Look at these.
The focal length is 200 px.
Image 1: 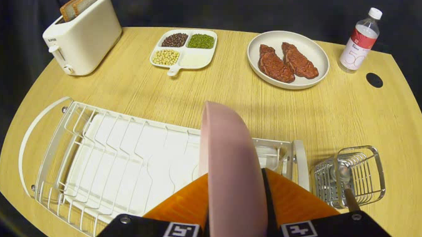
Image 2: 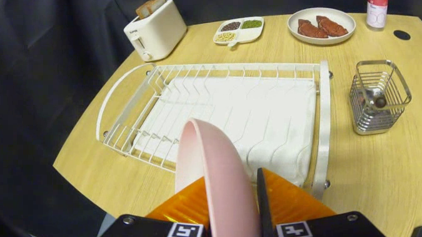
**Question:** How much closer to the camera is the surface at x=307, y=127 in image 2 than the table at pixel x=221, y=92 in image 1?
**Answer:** 7.8 cm

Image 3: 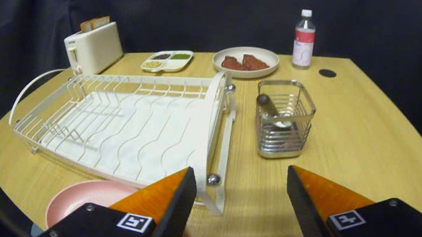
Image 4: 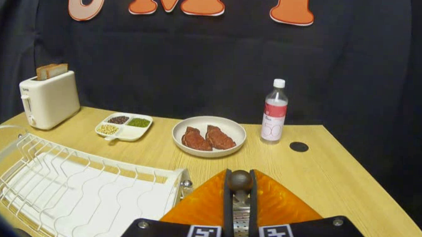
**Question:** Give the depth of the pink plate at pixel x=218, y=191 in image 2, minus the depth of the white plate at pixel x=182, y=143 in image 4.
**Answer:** -38.3 cm

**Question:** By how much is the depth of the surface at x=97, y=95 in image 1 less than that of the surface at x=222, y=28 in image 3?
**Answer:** 24.5 cm

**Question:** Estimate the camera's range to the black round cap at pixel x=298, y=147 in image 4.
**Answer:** around 48.4 cm

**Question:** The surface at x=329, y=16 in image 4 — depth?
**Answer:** around 49.0 cm

